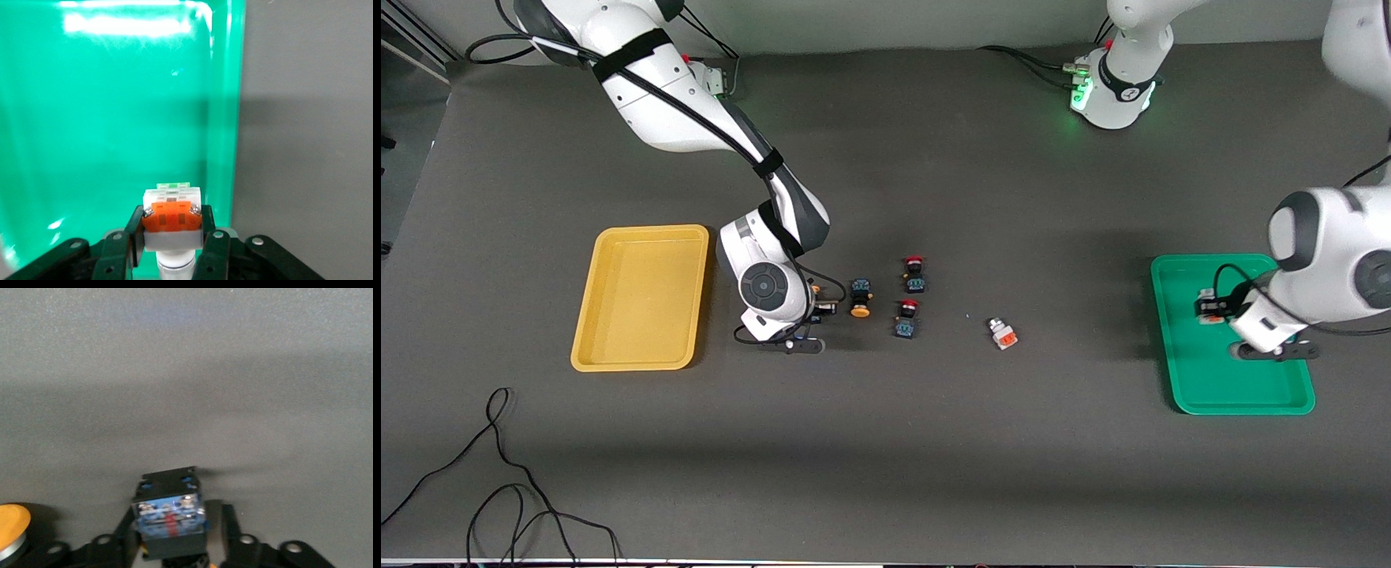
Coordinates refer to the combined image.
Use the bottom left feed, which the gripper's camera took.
What margin of depth does pixel (366, 453) have over pixel (207, 334)?
about 21 mm
How much more depth does pixel (321, 475) have than pixel (343, 340)?
about 26 mm
Distance of the yellow-orange cap at (3, 530) from the lens?
about 144 mm
How far is pixel (310, 444) from where the picture was taken?
about 146 mm
